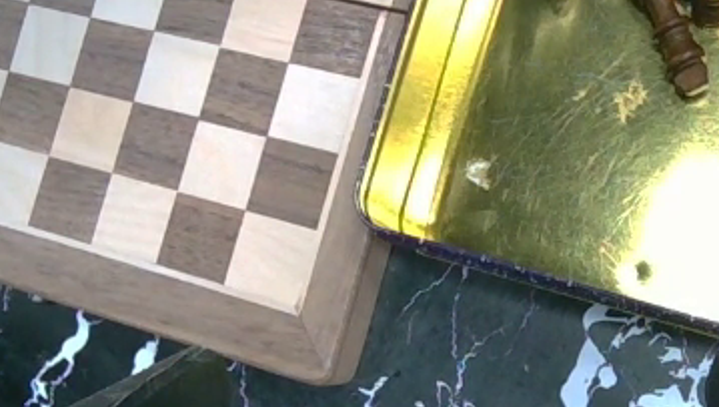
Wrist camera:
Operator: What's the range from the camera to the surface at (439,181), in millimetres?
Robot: Approximately 342 mm.
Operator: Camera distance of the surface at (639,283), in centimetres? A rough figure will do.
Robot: About 31 cm from the camera.
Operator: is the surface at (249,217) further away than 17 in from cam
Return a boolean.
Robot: false
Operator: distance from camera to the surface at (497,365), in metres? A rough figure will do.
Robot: Its depth is about 0.33 m.
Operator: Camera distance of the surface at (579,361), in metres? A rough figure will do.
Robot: That's 0.32 m.
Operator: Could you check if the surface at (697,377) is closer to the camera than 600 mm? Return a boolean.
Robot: true
